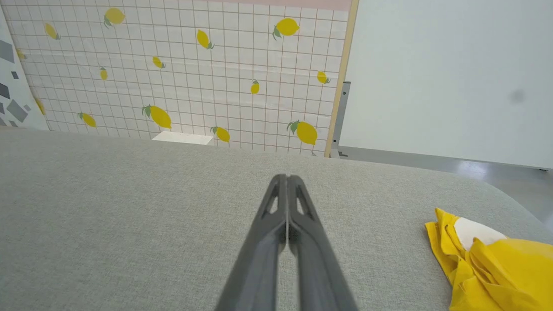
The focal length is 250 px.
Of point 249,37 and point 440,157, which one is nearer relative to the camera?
point 249,37

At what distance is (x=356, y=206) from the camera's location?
1.092 ft

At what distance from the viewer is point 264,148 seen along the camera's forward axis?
0.994m

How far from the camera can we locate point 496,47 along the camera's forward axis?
89.2 cm

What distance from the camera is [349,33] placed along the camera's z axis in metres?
0.775

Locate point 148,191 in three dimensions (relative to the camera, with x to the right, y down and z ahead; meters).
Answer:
(-0.171, 0.048, 0.331)

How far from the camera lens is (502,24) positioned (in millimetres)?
855

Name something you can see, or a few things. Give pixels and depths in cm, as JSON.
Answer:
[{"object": "free-standing lemon-print panel", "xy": [183, 70], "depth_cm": 89.9}]

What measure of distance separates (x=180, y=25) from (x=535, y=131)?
146.8 centimetres

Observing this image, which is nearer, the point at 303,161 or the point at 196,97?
the point at 303,161

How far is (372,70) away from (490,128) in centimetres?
57.7

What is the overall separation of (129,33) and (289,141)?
687 mm

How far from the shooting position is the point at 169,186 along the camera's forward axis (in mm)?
342

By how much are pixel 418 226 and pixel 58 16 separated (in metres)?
1.251

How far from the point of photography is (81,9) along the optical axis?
841 mm

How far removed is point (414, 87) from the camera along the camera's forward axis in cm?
99.9

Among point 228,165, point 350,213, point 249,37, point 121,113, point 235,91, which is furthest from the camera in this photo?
point 121,113

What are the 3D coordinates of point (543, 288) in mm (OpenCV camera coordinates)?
(230, 114, 198)
